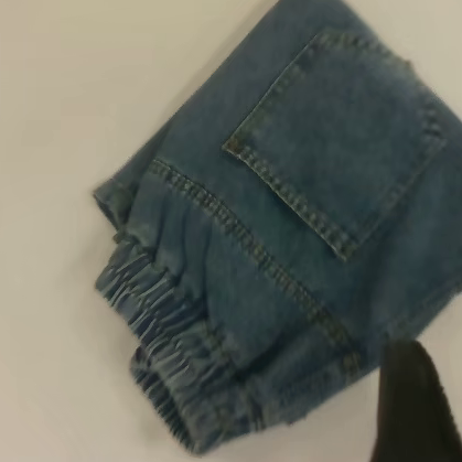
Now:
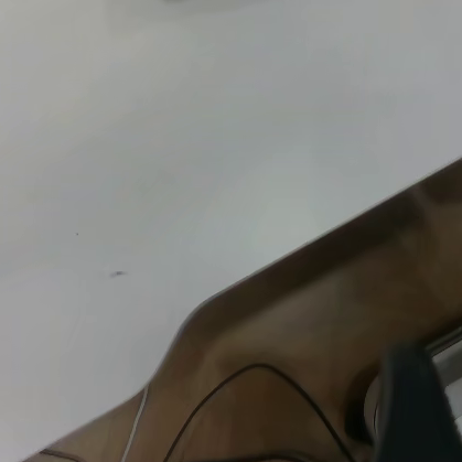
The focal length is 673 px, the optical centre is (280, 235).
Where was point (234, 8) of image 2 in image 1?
[244, 448]
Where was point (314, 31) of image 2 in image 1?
[317, 460]
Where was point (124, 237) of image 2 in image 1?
out of view
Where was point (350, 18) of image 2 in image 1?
[346, 442]
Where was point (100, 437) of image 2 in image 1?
out of view
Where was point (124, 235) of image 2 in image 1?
out of view
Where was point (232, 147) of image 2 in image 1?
out of view
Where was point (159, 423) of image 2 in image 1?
out of view
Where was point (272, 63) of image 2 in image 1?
out of view
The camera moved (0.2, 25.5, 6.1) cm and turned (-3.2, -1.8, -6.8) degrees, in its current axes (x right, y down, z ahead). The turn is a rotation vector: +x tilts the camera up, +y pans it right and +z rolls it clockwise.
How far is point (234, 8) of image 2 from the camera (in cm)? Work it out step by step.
In image 1: (244, 448)
Lens distortion: small
Without the rotation = (244, 448) rotated by (3.2, 1.8, 6.8) degrees = (243, 403)
Shift in y = 403 − 8 = 395 px
Pixels from centre = 403 − 235 = 168 px
Depth = (focal length × move down − pixels from centre × move ahead) / shift = (673 × 25.5 − 168 × 6.1) / 395 = (17161.5 − 1024.8) / 395 = 16136.7 / 395 = 40.9 cm
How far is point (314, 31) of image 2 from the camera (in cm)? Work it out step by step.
In image 1: (317, 460)
Lens distortion: small
Without the rotation = (317, 460) rotated by (3.2, 1.8, 6.8) degrees = (313, 423)
Shift in y = 423 − 31 = 392 px
Pixels from centre = 423 − 235 = 188 px
Depth = (focal length × move down − pixels from centre × move ahead) / shift = (673 × 25.5 − 188 × 6.1) / 392 = (17161.5 − 1146.8) / 392 = 16014.7 / 392 = 40.9 cm
